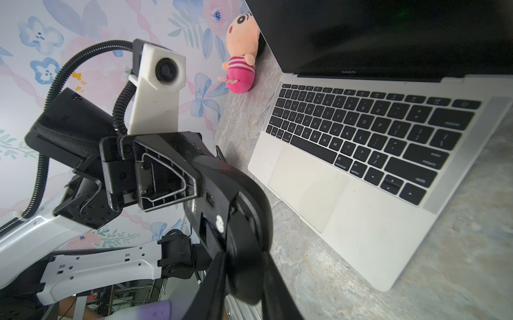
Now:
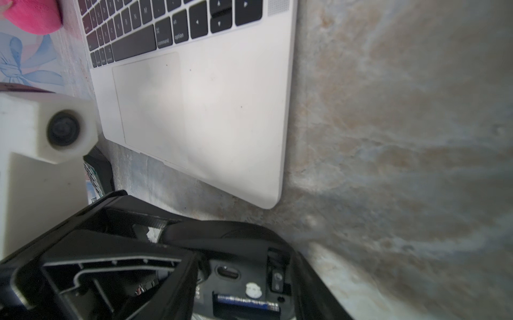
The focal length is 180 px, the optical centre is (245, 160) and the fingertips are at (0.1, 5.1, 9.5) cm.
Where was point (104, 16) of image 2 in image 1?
[296, 120]
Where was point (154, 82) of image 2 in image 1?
[319, 176]
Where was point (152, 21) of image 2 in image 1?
[337, 151]
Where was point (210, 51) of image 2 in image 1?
[374, 194]
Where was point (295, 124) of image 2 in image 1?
[415, 258]
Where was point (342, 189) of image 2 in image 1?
[435, 308]
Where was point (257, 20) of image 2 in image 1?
[415, 204]
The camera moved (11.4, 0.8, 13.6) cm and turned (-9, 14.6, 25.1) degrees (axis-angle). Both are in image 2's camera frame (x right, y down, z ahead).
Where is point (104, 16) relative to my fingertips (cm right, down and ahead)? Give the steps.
Same point in image 1: (296, 120)
Lens distortion: small
With the camera's turn undone = (296, 120) rotated by (9, -14.6, -25.1) degrees = (223, 82)
Shift in x = 223 - 104 = 119 px
Pixels from centre = 223 - 245 = -22 px
Depth = (focal length · move right - pixels from centre · move ahead) / shift = (180 · 11.4 - (-22) · 13.6) / 119 = (2052 - (-299.2)) / 119 = 2351.2 / 119 = 19.8 cm
Right of the camera ≈ -15.6 cm
Down from the camera ≈ -14.9 cm
Offset = (right, down, depth) - fingertips = (-15.6, -14.9, 19.8) - (0.1, 5.1, 9.5) = (-15.7, -20.0, 10.3) cm
If I closed now, would that point be between the fingertips? no
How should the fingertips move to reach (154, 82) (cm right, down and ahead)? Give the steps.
Same point in image 1: (319, 176)
Lens distortion: small
With the camera's turn undone = (319, 176) rotated by (9, -14.6, -25.1) degrees = (265, 127)
Shift in x = 265 - 154 = 111 px
Pixels from centre = 265 - 245 = 20 px
Depth = (focal length · move right - pixels from centre · move ahead) / shift = (180 · 11.4 - 20 · 13.6) / 111 = (2052 - 272) / 111 = 1780 / 111 = 16.0 cm
Right of the camera ≈ -8.0 cm
Down from the camera ≈ -6.5 cm
Offset = (right, down, depth) - fingertips = (-8.0, -6.5, 16.0) - (0.1, 5.1, 9.5) = (-8.1, -11.6, 6.5) cm
If I closed now, would that point be between the fingertips? no
